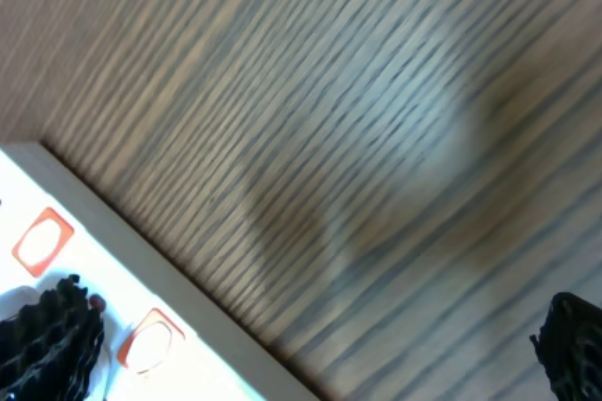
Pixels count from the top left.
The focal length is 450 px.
- Compute the lateral displacement of the white socket strip @ x=17, y=229 from the center of the fingertips.
1) 0.112 m to the right 2) 0.112 m to the left
- 2)
